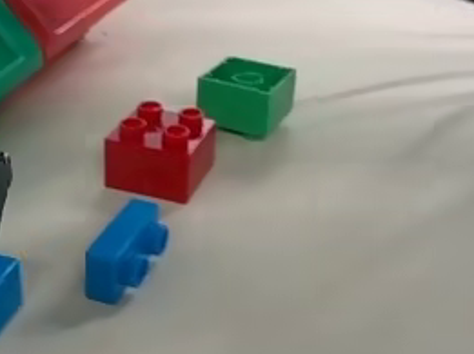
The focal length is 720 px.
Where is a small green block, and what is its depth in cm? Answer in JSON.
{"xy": [247, 97], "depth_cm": 29.9}
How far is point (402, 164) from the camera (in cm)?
29.3
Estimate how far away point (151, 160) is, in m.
0.26
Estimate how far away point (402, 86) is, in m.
0.36
